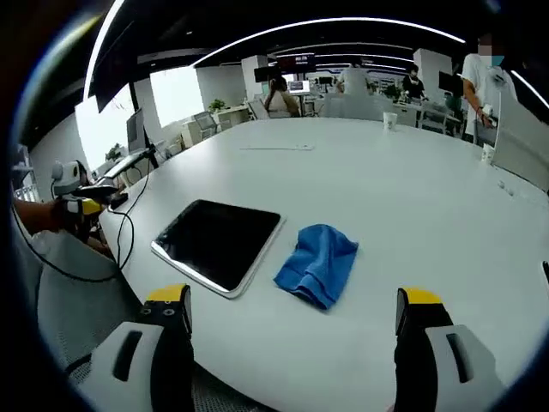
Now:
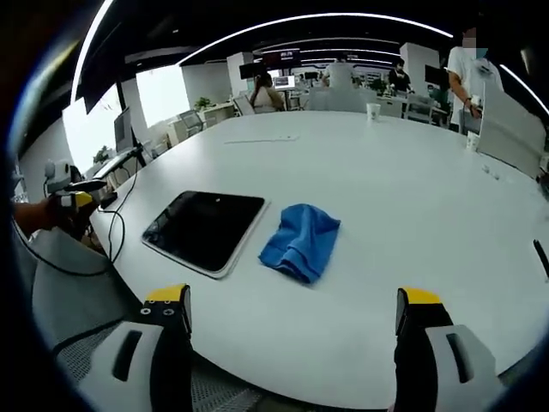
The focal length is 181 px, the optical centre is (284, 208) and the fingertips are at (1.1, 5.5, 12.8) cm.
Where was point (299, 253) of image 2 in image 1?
[317, 280]
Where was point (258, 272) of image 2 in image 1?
[273, 295]
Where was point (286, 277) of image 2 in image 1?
[303, 302]
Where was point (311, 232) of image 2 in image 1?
[329, 255]
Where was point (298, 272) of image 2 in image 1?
[315, 299]
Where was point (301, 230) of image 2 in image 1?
[319, 253]
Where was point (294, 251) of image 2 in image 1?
[312, 277]
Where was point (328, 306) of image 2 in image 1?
[343, 332]
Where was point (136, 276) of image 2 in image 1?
[145, 285]
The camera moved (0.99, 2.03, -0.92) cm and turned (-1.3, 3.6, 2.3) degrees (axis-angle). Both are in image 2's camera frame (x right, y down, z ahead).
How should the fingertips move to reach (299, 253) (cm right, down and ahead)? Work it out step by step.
Same point in image 1: (317, 280)
Lens distortion: too large to triangulate
Estimated depth ≈ 19.1 cm
Right of the camera ≈ 1.6 cm
Down from the camera ≈ 4.9 cm
From the fingertips = (right, down, depth) - fingertips = (1.6, 4.9, 19.1) - (1.1, 5.5, 12.8) = (0.5, -0.6, 6.3) cm
Between the fingers? no
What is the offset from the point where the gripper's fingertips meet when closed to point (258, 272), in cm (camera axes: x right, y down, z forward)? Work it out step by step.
Same point in image 1: (273, 295)
Lens distortion: too large to triangulate
Estimated depth ≈ 20.5 cm
Right of the camera ≈ -3.2 cm
Down from the camera ≈ 7.7 cm
From the fingertips = (right, down, depth) - fingertips = (-3.2, 7.7, 20.5) - (1.1, 5.5, 12.8) = (-4.3, 2.2, 7.7) cm
Between the fingers? no
